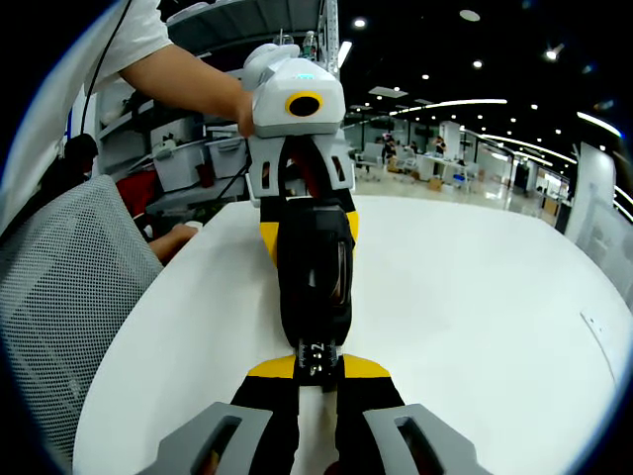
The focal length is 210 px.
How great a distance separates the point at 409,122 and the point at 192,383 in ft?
21.256

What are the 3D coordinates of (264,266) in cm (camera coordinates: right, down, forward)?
(-6.5, 1.8, 24.3)

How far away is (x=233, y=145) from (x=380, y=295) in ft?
3.987

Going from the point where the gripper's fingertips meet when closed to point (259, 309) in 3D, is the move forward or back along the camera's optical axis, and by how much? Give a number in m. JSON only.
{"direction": "forward", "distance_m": 0.056}

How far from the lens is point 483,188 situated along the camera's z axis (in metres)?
3.734

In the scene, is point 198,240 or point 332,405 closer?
point 332,405

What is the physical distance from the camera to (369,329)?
0.528 feet

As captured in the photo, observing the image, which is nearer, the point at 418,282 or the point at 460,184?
the point at 418,282

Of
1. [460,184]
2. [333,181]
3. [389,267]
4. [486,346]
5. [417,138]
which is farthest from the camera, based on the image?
[417,138]

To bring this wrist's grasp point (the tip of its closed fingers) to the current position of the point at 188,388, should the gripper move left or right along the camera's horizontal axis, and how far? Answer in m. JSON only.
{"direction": "left", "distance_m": 0.096}

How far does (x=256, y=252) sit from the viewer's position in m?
0.270

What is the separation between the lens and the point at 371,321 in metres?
0.168

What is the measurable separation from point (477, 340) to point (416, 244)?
176 mm

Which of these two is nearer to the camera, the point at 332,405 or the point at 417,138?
the point at 332,405

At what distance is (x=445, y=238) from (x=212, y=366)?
0.354 m

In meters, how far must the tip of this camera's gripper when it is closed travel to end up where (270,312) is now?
0.072

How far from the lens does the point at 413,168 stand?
4.248 meters

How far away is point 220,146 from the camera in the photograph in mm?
1041

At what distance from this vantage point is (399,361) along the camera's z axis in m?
0.131

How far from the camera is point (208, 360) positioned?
0.128 m

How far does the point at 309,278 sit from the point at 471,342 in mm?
150

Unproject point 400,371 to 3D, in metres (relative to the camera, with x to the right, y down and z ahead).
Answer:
(0.057, 0.085, 0.123)

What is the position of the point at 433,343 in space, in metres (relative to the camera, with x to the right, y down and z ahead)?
(0.092, 0.075, 0.140)

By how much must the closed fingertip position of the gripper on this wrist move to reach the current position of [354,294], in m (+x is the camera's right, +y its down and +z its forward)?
(0.030, -0.020, 0.073)

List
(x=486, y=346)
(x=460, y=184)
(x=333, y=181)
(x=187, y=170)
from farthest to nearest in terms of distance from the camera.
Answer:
1. (x=460, y=184)
2. (x=187, y=170)
3. (x=333, y=181)
4. (x=486, y=346)

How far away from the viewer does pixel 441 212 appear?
1.374 feet

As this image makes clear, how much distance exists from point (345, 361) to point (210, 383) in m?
0.098
